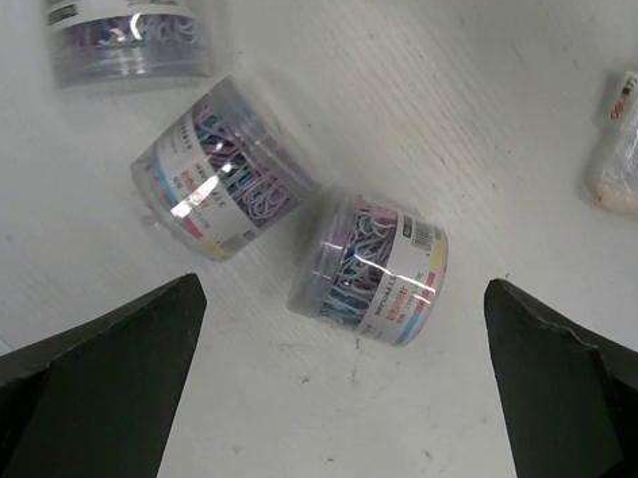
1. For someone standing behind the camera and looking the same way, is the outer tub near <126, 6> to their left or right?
Left
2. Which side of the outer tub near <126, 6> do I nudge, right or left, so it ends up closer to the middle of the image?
Left
